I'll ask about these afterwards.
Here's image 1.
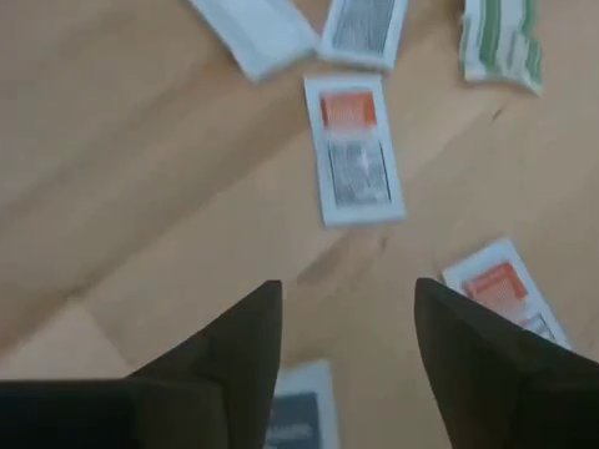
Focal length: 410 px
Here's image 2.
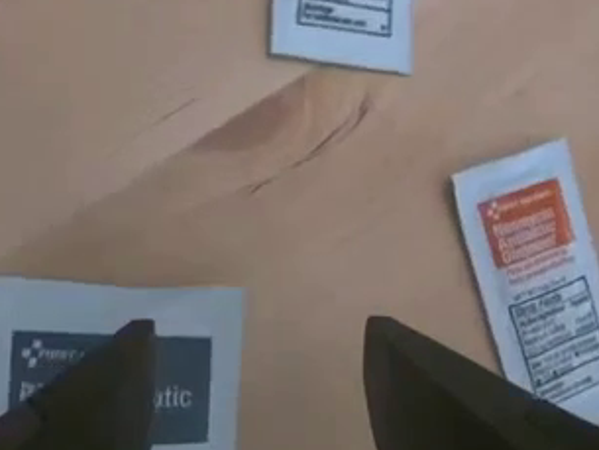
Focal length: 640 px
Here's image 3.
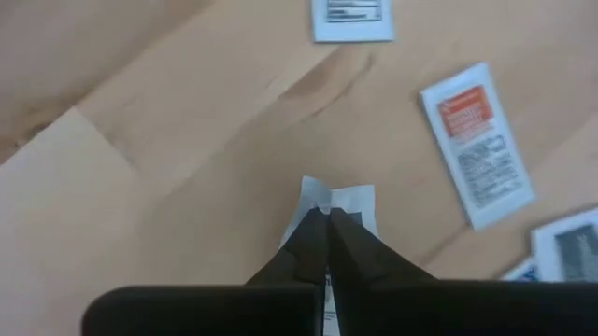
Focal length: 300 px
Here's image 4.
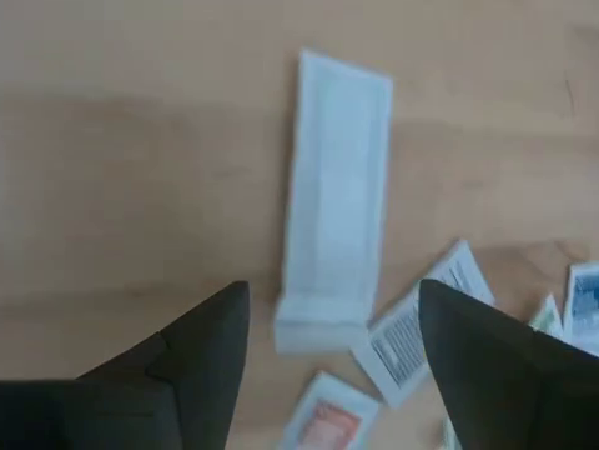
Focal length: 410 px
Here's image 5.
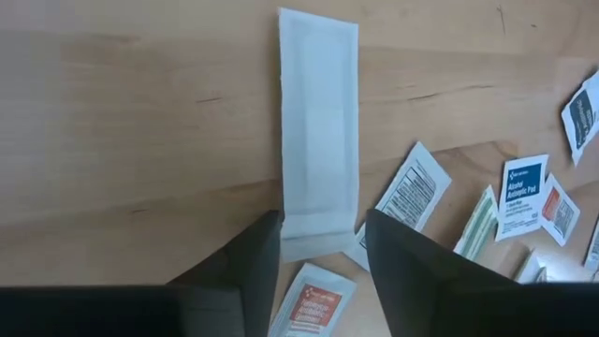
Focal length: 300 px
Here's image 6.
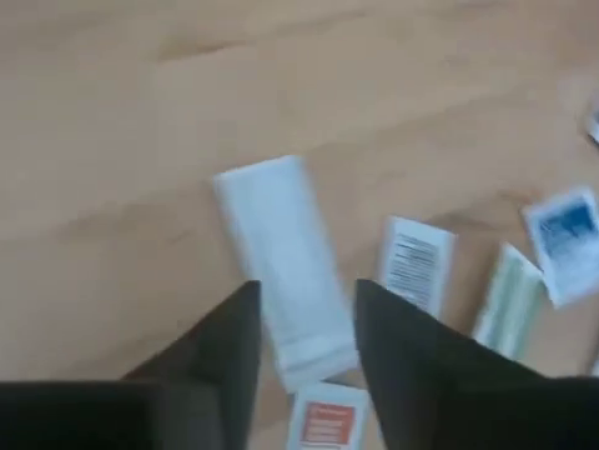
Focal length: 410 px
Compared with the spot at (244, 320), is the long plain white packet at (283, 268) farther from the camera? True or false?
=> true
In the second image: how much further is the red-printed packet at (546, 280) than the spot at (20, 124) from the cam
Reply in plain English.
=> 3.8 cm, approximately.
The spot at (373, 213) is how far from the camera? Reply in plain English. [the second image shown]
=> Around 13.3 cm.
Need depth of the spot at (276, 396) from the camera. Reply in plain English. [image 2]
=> Roughly 12.3 cm.
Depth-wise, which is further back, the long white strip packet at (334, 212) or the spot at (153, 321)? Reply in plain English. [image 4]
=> The long white strip packet at (334, 212) is the more distant one.
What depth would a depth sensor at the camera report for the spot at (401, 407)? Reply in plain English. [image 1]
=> Its depth is about 13.5 cm.
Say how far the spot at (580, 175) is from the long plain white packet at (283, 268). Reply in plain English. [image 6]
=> That's roughly 17.2 cm.
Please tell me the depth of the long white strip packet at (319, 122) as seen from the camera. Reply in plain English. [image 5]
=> Roughly 10.9 cm from the viewpoint.
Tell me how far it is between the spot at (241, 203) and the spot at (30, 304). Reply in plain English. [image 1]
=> Estimated: 7.9 cm.
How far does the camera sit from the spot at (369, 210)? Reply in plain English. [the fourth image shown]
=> It's 12.9 cm away.
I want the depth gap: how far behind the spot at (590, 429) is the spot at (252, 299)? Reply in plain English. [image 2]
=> It's 5.0 cm farther away.
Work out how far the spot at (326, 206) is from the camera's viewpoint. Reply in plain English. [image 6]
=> It's 16.4 cm away.
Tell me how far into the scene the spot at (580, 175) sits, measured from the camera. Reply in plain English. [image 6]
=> Around 22.1 cm.
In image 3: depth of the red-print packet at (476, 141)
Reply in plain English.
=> 12.3 cm from the camera.
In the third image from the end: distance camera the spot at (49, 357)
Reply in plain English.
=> Around 9.3 cm.
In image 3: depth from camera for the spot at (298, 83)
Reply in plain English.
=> The depth is 11.4 cm.
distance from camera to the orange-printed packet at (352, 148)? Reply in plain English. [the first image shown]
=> The camera is 15.7 cm from the orange-printed packet at (352, 148).
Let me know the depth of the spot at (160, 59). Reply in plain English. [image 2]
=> I'd say 12.0 cm.
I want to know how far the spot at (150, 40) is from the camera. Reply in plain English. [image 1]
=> It's 16.5 cm away.
